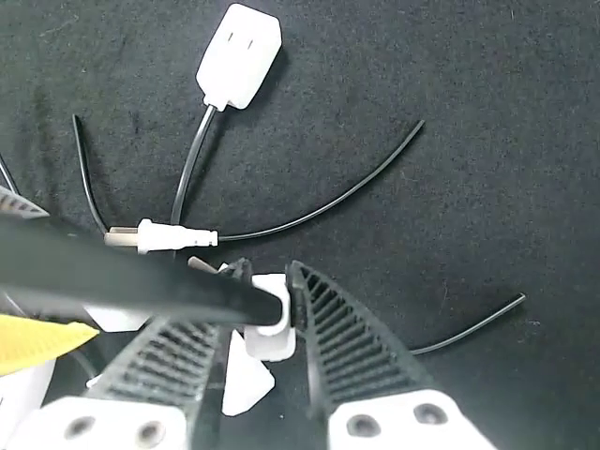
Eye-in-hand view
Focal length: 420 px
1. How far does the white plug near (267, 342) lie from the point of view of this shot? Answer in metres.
0.118 metres
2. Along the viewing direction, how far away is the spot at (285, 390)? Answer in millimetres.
206 millimetres
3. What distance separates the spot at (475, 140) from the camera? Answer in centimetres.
22.7 centimetres
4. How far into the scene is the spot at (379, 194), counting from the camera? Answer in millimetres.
224 millimetres
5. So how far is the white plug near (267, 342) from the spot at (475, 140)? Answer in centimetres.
16.9 centimetres
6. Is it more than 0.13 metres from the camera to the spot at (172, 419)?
no
